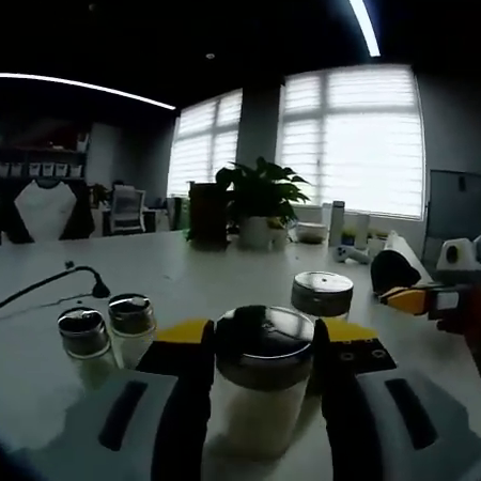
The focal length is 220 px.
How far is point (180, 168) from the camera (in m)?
3.901
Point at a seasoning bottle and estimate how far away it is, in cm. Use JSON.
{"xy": [133, 320], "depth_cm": 15.6}
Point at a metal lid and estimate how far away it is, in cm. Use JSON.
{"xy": [322, 294], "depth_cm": 16.8}
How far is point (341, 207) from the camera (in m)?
1.063
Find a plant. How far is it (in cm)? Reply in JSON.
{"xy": [263, 191], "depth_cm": 87.9}
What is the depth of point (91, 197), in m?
2.270
